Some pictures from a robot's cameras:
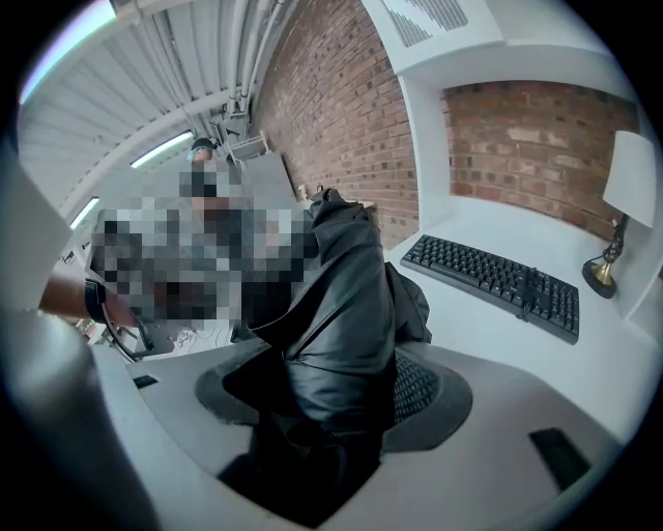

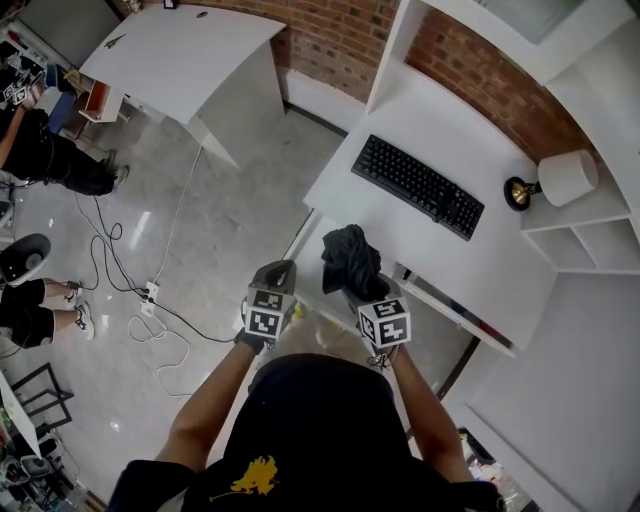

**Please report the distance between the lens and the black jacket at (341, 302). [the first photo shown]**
3.4 inches

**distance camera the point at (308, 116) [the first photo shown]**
42.5 inches

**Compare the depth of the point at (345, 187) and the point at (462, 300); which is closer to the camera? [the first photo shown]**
The point at (462, 300)

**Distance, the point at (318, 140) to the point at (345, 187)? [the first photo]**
19.7 inches

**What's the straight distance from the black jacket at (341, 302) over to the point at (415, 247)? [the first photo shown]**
15.2 inches

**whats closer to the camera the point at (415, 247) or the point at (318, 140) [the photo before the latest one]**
The point at (415, 247)

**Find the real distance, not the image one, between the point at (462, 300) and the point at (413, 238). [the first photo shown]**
11.2 inches

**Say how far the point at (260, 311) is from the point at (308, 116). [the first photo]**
65.0 inches

